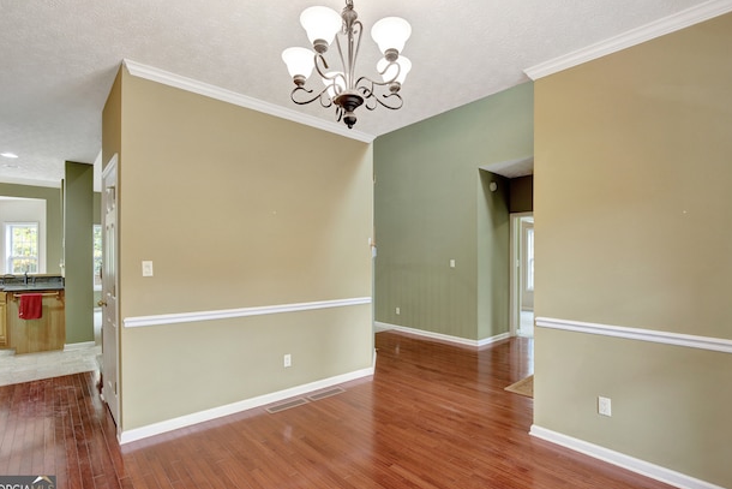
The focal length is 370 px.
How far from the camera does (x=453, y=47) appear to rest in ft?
8.15

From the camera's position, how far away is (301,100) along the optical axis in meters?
3.33

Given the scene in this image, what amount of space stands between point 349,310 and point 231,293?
1.38m

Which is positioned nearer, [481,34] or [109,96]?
[481,34]

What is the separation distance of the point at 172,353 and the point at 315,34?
253 cm

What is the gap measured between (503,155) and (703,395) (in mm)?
3791

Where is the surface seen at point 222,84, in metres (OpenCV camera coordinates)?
(-1.19, -1.32, 3.01)

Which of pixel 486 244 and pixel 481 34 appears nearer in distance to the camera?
pixel 481 34

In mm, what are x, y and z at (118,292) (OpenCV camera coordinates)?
(-1846, 357, 2703)

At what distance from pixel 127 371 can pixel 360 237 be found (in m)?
2.50

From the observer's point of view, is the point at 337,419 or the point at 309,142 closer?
the point at 337,419

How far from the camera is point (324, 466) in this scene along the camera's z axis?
2.39 meters

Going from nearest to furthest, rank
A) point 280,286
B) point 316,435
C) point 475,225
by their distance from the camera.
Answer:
point 316,435 < point 280,286 < point 475,225

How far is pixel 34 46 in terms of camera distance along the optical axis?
242 centimetres

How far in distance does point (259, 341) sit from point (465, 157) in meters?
4.12

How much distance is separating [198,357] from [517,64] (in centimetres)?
339

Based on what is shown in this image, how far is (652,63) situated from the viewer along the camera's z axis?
2350 millimetres

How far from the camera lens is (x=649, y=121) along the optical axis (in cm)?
235

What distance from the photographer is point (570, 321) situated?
2.66 meters

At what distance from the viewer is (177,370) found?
289 centimetres

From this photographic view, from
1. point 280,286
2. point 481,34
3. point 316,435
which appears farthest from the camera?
point 280,286

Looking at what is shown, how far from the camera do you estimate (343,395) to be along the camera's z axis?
3.58 metres

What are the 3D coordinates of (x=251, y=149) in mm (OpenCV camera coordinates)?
(-1049, -865, 3324)
